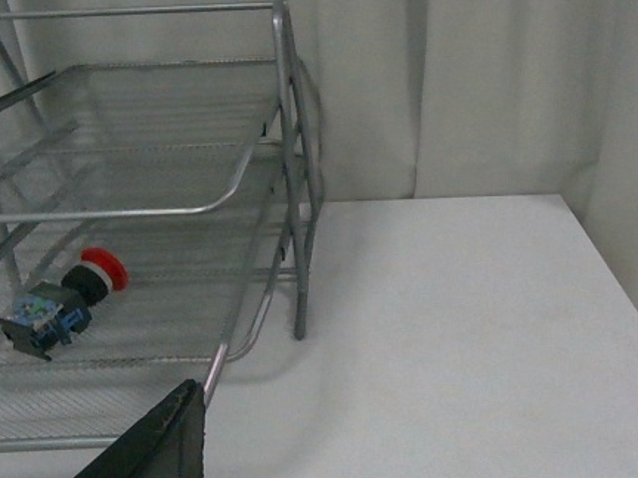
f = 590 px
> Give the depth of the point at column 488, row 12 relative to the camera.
62 cm
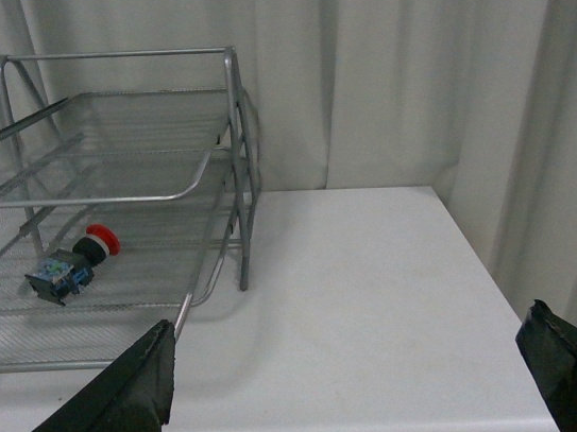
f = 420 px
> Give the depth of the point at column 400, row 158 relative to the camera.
73 cm
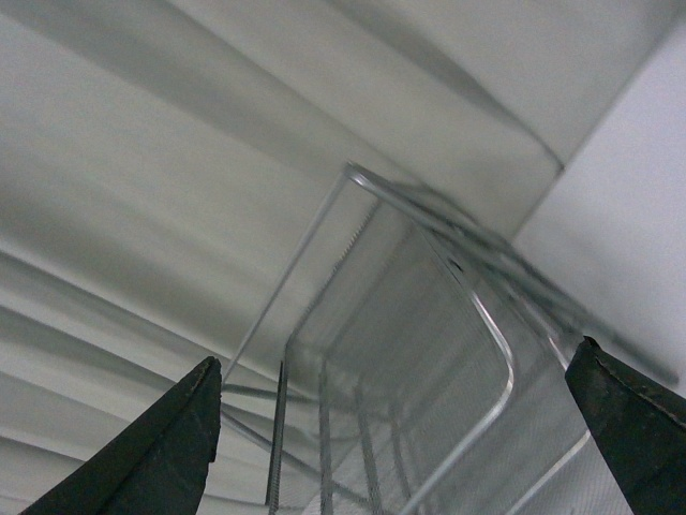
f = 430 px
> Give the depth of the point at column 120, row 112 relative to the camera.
43 cm
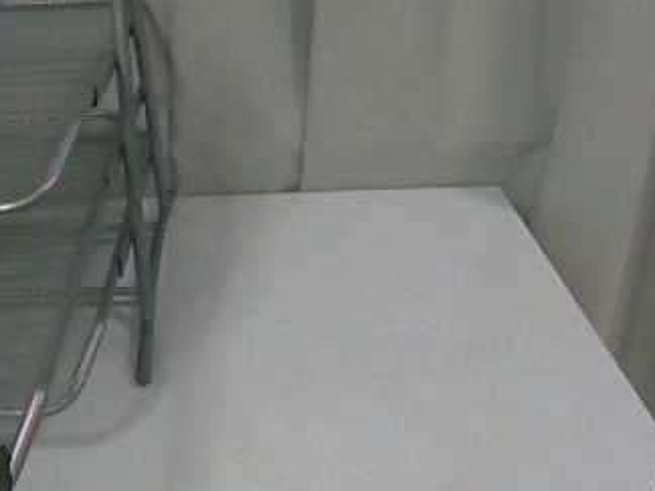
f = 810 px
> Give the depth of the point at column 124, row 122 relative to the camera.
52 cm
